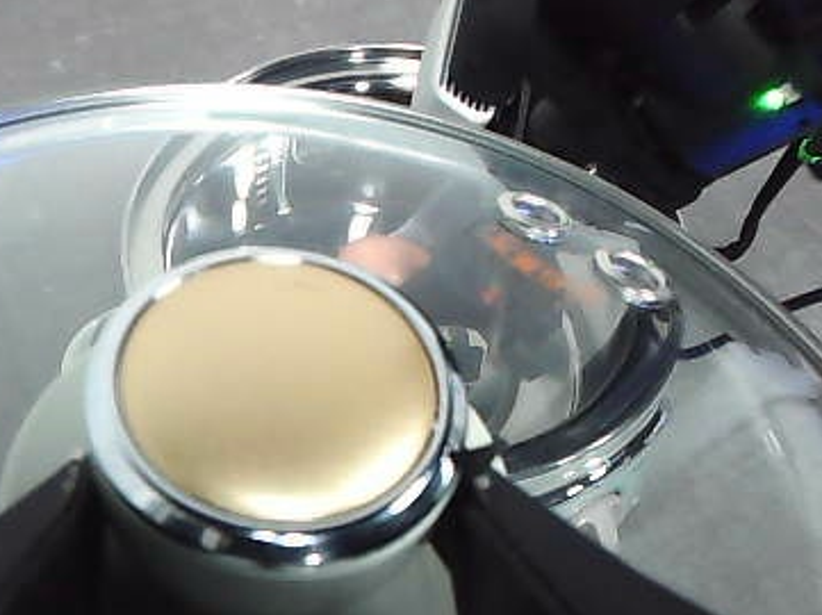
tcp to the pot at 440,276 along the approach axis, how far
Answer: 3.4 inches
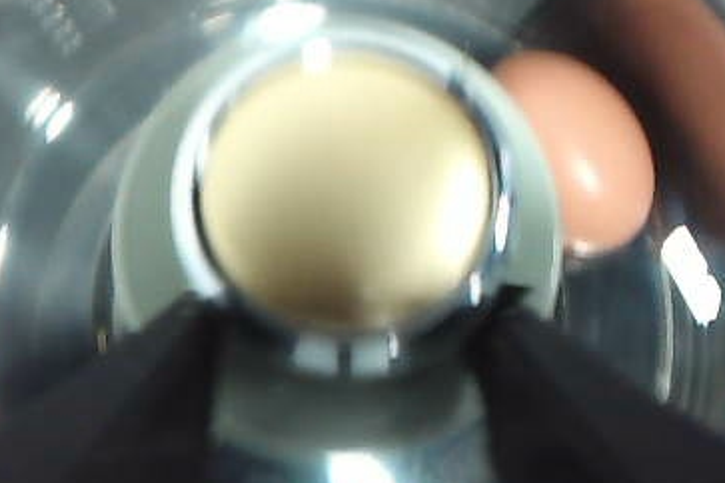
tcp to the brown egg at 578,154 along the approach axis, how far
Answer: 3.6 inches
